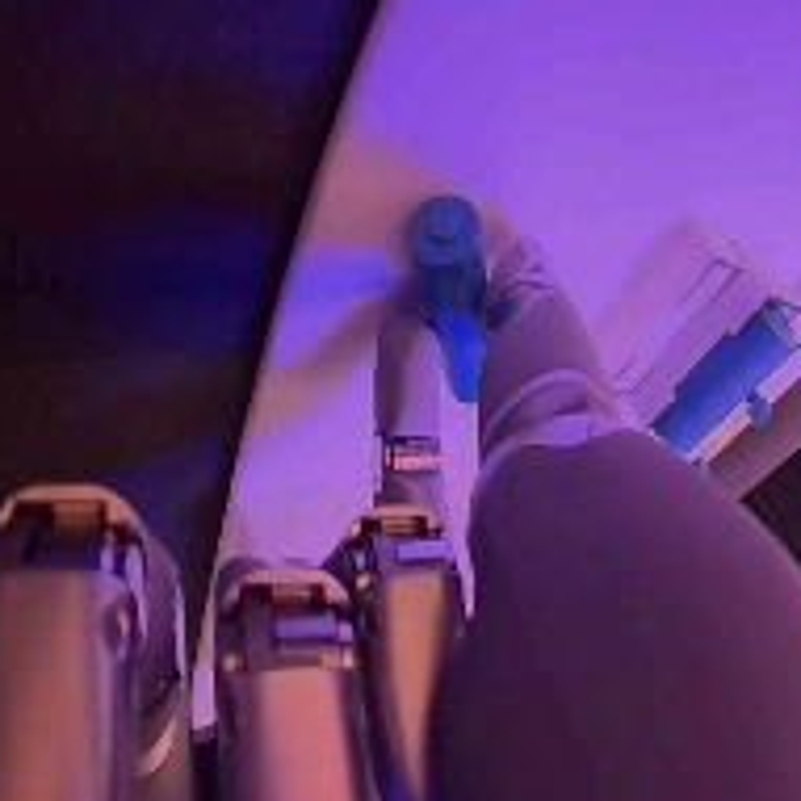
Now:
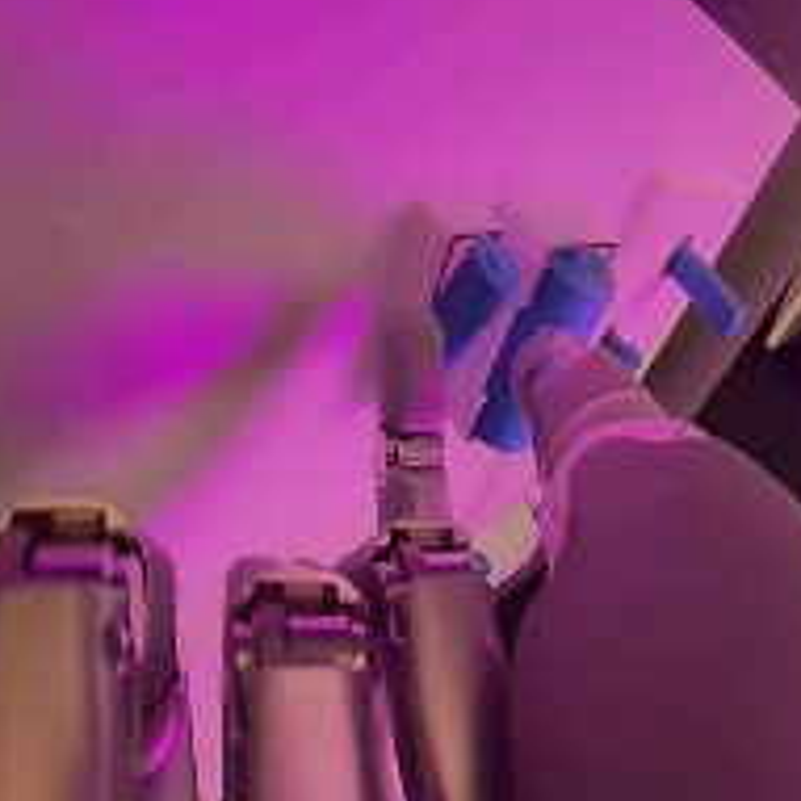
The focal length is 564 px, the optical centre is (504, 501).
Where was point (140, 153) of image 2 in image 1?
[572, 91]
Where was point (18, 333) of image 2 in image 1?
[424, 180]
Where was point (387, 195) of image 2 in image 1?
[679, 205]
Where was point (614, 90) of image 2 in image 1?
out of view
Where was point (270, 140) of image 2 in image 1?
[641, 129]
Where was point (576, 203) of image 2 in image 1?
[772, 263]
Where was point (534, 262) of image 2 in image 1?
[753, 300]
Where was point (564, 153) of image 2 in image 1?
[782, 221]
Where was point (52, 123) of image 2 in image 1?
[537, 32]
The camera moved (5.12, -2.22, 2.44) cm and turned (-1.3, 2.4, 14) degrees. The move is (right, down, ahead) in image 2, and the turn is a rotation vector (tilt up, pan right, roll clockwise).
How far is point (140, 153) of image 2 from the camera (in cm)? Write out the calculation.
Match in image 1: (572, 91)
Lens distortion: too large to triangulate
Depth ≈ 7.2 cm
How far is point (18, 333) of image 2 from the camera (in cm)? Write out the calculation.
Match in image 1: (424, 180)
Lens distortion: too large to triangulate
Depth ≈ 7.3 cm
